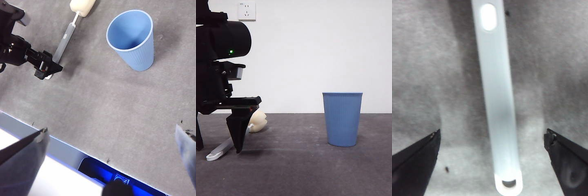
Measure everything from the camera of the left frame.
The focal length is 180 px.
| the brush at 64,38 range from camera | 0.502 m. |
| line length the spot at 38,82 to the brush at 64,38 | 0.135 m. |
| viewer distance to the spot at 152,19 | 0.427 m. |
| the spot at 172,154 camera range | 0.325 m. |
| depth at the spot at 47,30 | 0.559 m. |
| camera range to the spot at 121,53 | 0.317 m. |
